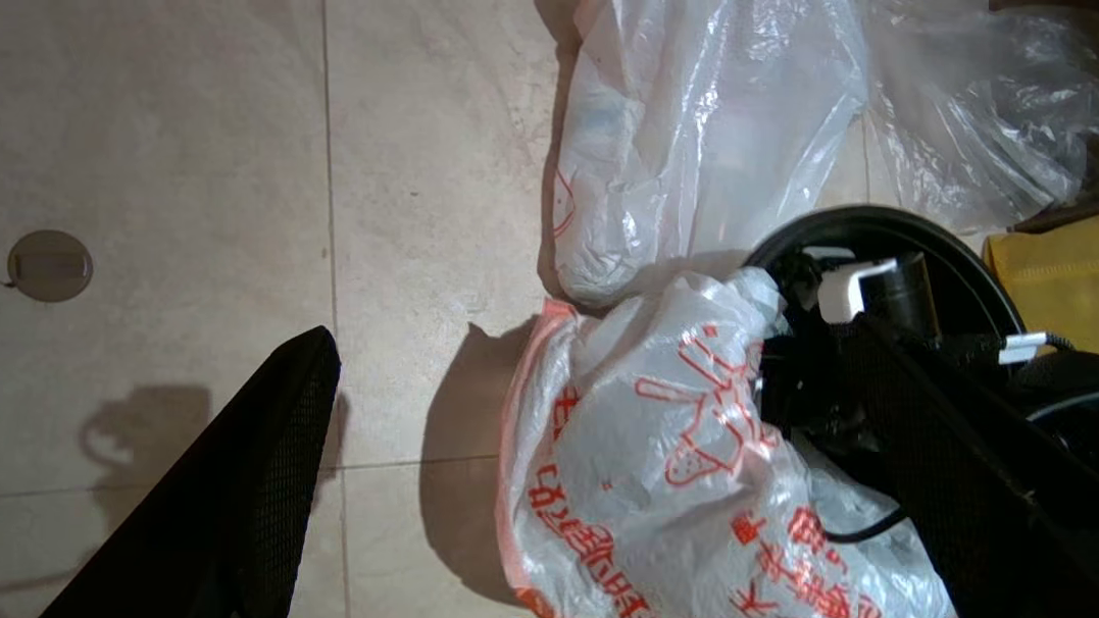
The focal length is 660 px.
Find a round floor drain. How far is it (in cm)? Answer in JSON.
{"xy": [50, 265], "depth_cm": 53.3}
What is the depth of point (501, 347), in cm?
64.5
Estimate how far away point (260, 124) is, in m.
0.586
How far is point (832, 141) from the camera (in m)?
0.595
